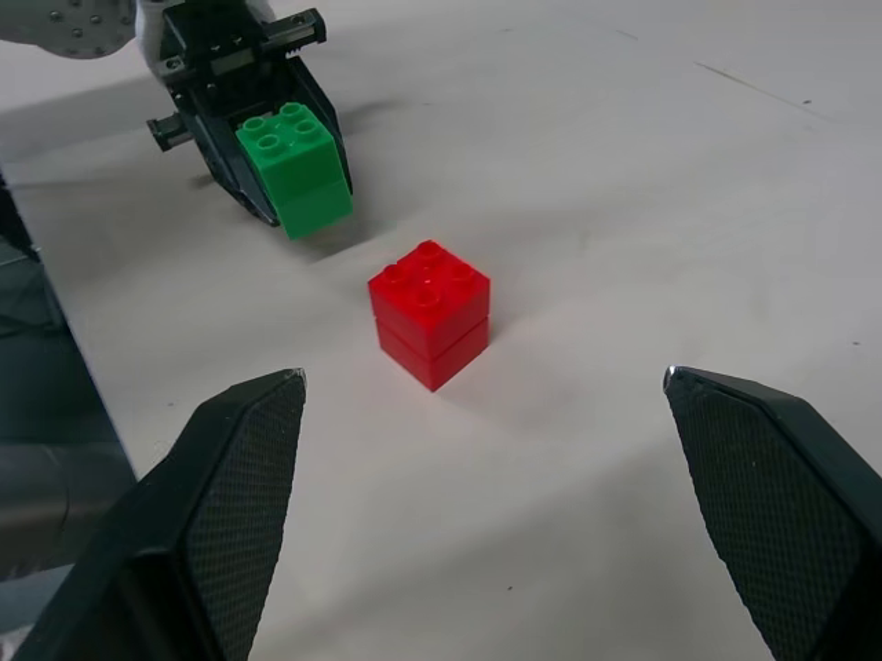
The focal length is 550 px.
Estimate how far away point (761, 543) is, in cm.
7.3
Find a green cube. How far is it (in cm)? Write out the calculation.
Pixel: (290, 145)
Edges: (275, 116), (328, 223)
Size in pixels = √((328 - 275)² + (223 - 116)²) = 119 px
Physical size ≈ 4.6 cm
Depth = focal length · physical size / size in pixels = 550 · 4.6 / 119 = 21.3 cm
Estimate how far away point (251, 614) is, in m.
0.072
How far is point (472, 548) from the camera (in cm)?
15.4
